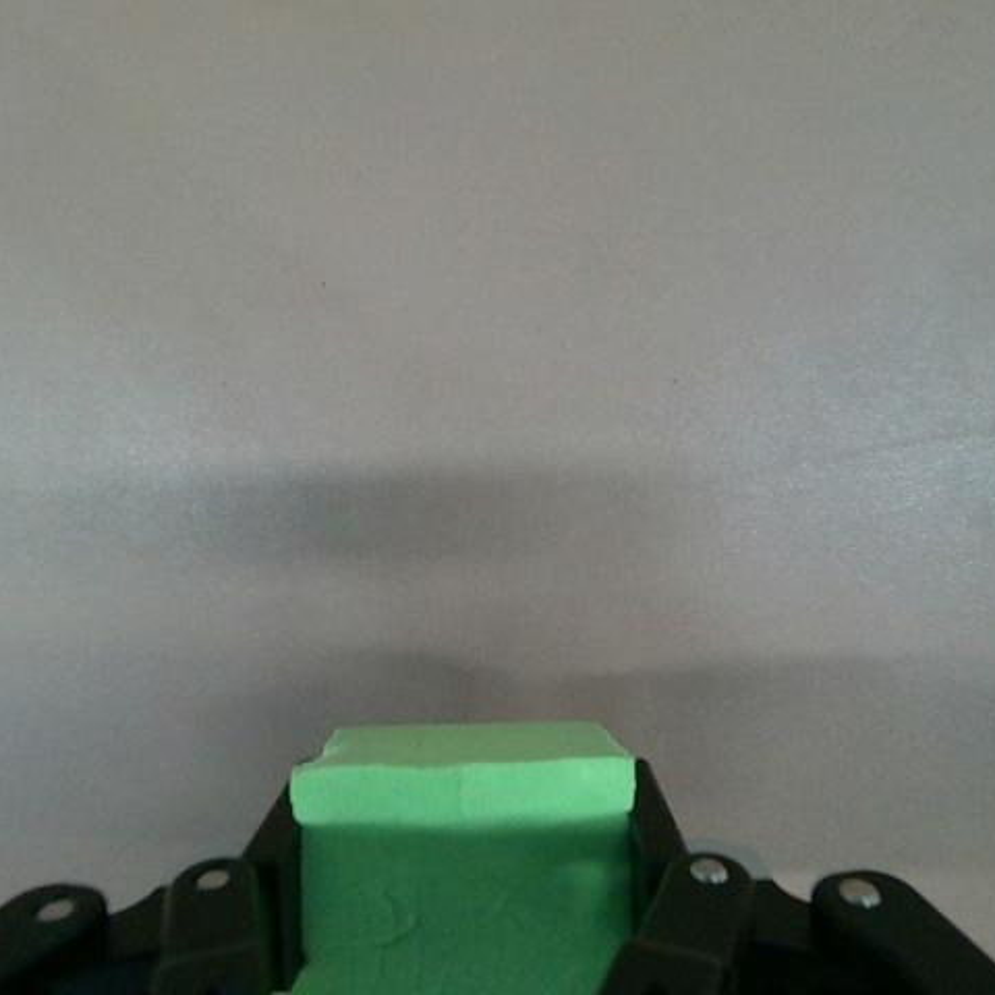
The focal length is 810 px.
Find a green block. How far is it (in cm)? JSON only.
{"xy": [467, 850], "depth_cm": 12.8}
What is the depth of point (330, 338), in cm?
26.4
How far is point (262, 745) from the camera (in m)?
0.27
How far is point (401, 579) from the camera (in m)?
0.26
